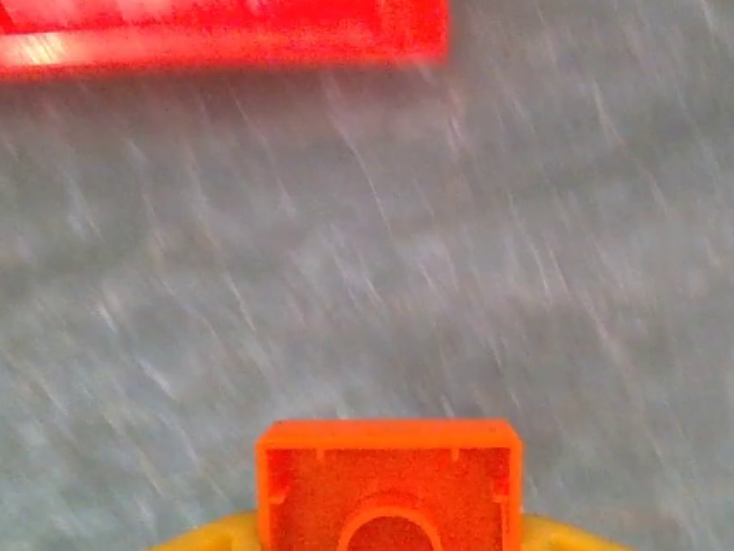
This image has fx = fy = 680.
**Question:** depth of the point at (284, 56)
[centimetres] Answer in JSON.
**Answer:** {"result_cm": 16}

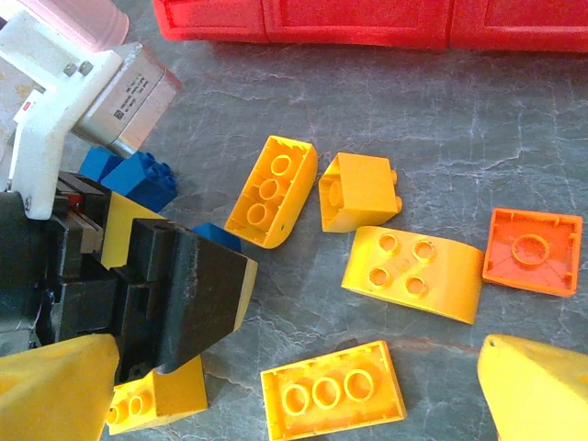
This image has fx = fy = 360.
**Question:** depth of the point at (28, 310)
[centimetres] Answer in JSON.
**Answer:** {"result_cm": 13}

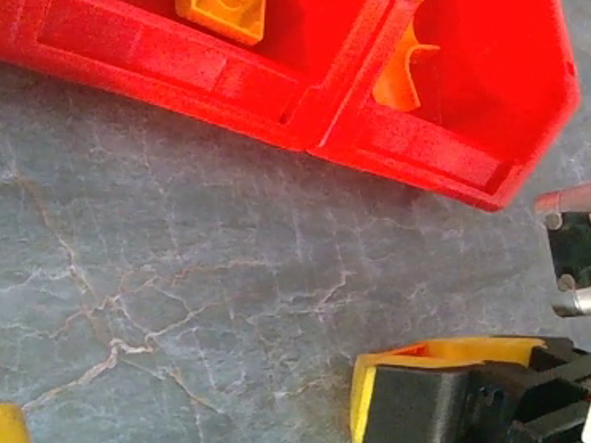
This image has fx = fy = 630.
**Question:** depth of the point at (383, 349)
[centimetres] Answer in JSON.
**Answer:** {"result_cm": 28}

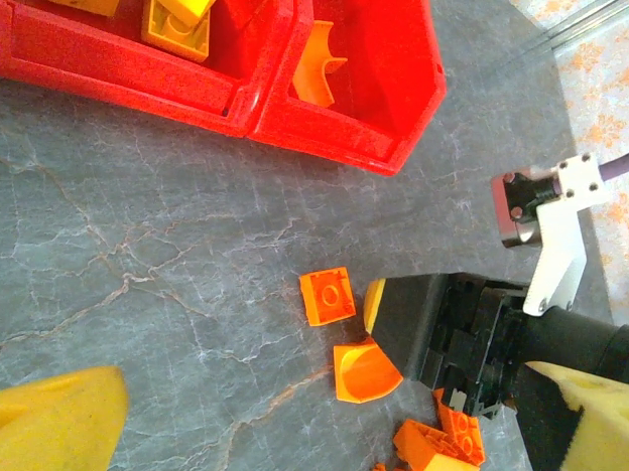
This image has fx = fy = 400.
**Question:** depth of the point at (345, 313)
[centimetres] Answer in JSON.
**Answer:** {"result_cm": 25}

